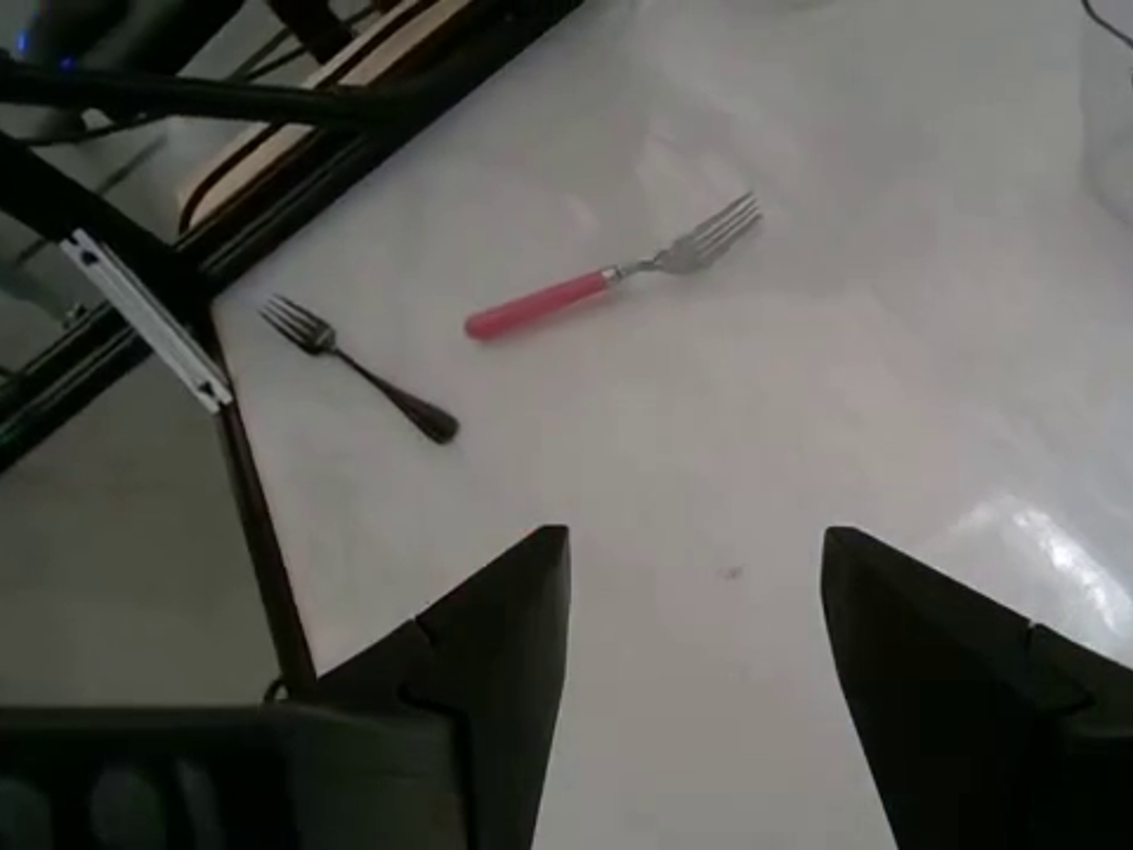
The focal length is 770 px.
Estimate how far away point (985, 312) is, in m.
0.376
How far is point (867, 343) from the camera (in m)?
0.393
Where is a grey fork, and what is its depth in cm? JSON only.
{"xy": [296, 322], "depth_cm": 56.3}
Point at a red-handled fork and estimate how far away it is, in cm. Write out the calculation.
Location: (695, 251)
Edges: (482, 339), (760, 216)
Apparent size = √((760 - 482)² + (339 - 216)²) = 304 px
Physical size ≈ 18.9 cm
Distance from the camera = focal length × physical size / apparent size = 770 × 18.9 / 304 = 47.9 cm
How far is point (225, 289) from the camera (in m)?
0.628
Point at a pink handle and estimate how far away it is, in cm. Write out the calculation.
Location: (506, 317)
Edges: (468, 332), (608, 281)
Apparent size = √((608 - 468)² + (332 - 281)²) = 149 px
Physical size ≈ 9.6 cm
Distance from the camera = focal length × physical size / apparent size = 770 × 9.6 / 149 = 49.6 cm
